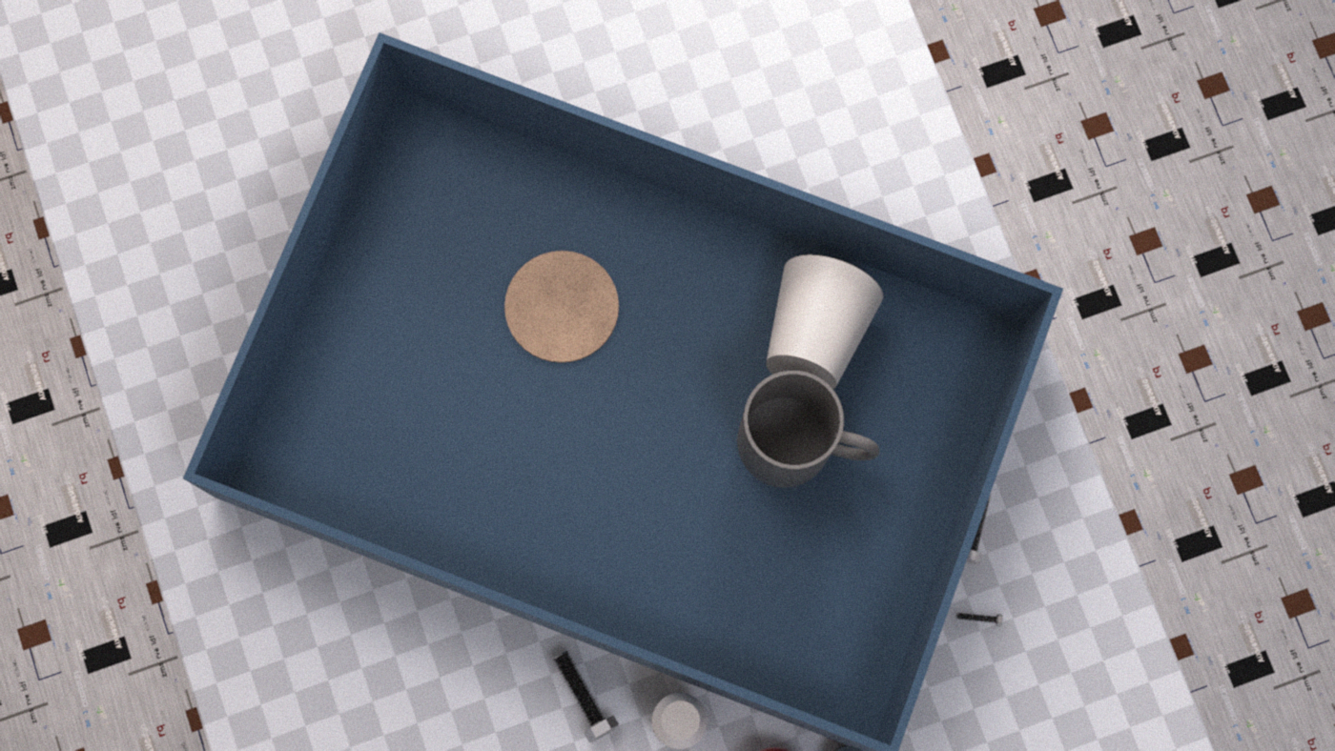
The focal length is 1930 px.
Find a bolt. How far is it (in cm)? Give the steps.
Pixel: (585, 700)
Edge pixels: (557, 655), (604, 734)
Apparent span = √((604 − 557)² + (734 − 655)²) = 92 px
Real span ≈ 7.6 cm
Depth = focal length × real span / apparent span = 1930 × 7.6 / 92 = 159.4 cm
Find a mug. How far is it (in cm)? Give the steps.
Pixel: (795, 430)
Edge pixels: (737, 446), (842, 409)
Apparent span = √((842 − 737)² + (446 − 409)²) = 111 px
Real span ≈ 9.1 cm
Depth = focal length × real span / apparent span = 1930 × 9.1 / 111 = 158.2 cm
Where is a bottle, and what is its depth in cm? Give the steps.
Pixel: (679, 720)
Edge pixels: (660, 702), (698, 740)
Apparent span = √((698 − 660)² + (740 − 702)²) = 54 px
Real span ≈ 4.2 cm
Depth = focal length × real span / apparent span = 1930 × 4.2 / 54 = 150.1 cm
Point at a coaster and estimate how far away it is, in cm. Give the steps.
Pixel: (562, 306)
Edge pixels: (522, 346), (601, 266)
Apparent span = √((601 − 522)² + (346 − 266)²) = 112 px
Real span ≈ 9.8 cm
Depth = focal length × real span / apparent span = 1930 × 9.8 / 112 = 168.9 cm
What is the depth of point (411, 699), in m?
1.609
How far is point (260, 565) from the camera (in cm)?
162.8
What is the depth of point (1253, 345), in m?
2.437
